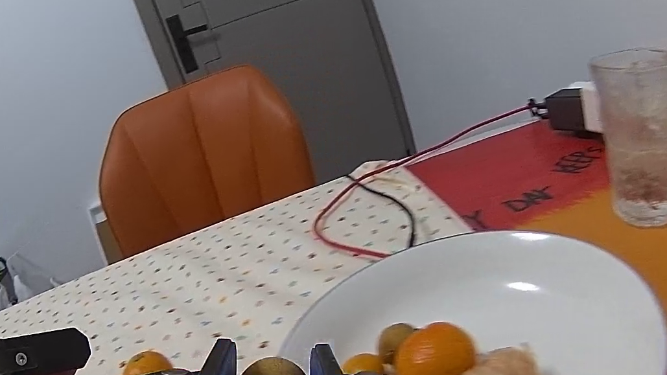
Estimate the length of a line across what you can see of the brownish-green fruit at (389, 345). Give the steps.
Physical size ≈ 2.4 cm
Edge pixels: (381, 359), (403, 323)
Apparent size = √((403 − 381)² + (359 − 323)²) = 42 px
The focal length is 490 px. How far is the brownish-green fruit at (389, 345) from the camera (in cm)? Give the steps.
Distance = focal length × physical size ÷ apparent size = 490 × 2.4 ÷ 42 = 28.0 cm
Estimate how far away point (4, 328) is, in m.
0.560
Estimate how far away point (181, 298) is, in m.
0.468
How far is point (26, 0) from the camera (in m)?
1.633
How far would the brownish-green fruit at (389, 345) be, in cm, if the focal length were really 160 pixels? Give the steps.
Distance = focal length × physical size ÷ apparent size = 160 × 2.4 ÷ 42 = 9.1 cm
